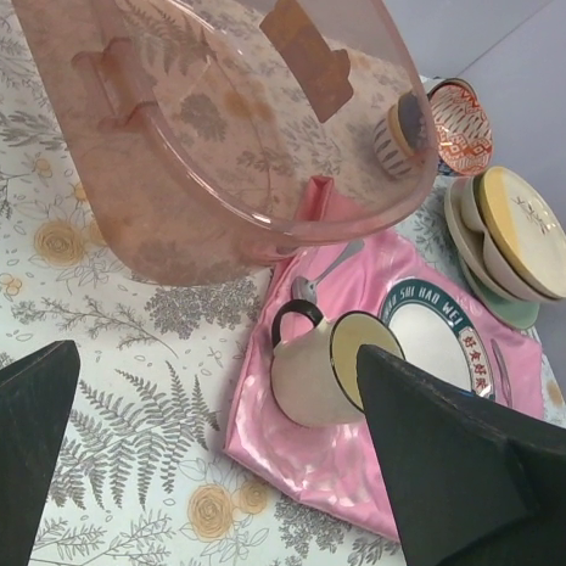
What lateral offset separates the metal spoon at (304, 289) from the gripper's fingertips? Roughly is fine. -> 3 in to the right
how much further does the gripper need to advance to be level with the metal spoon at (304, 289)
Roughly is fine. -> 9 in
